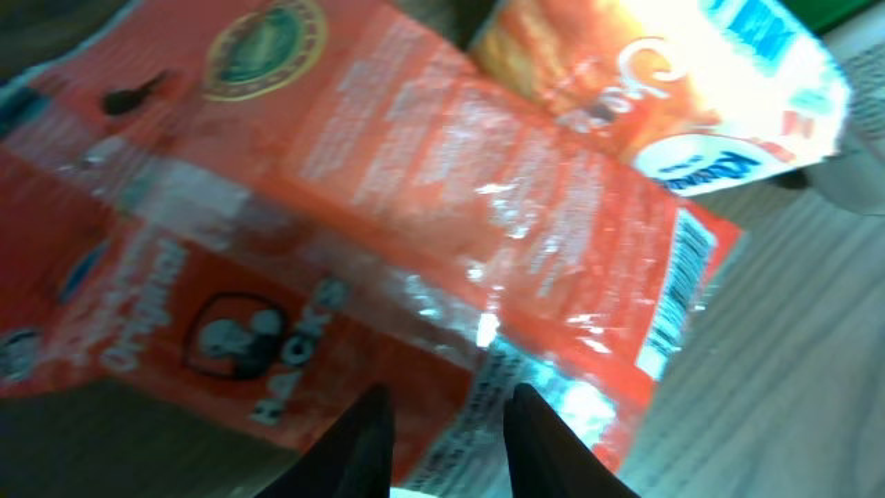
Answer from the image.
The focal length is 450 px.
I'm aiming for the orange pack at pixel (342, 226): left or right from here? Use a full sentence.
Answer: Relative to my fingers, the orange pack at pixel (342, 226) is on my left.
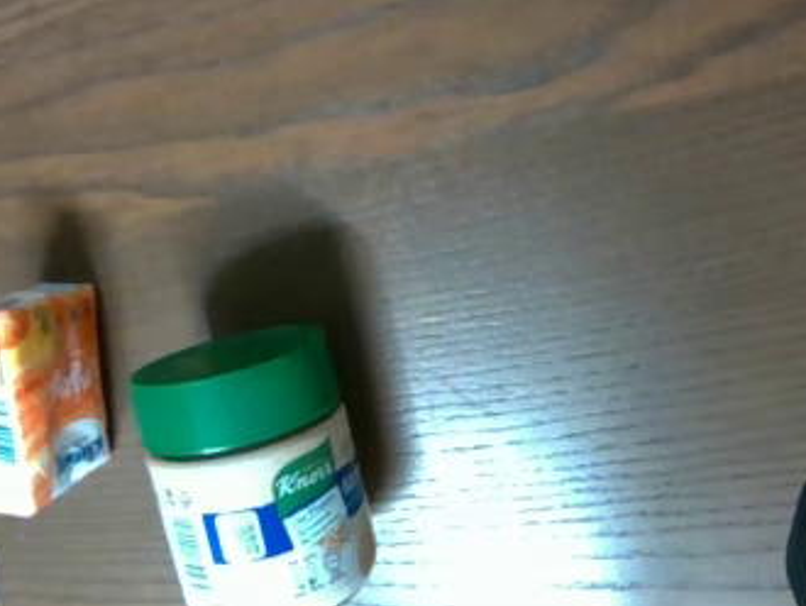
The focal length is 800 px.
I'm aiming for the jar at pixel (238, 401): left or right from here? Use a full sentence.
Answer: Relative to my fingers, the jar at pixel (238, 401) is on my left.
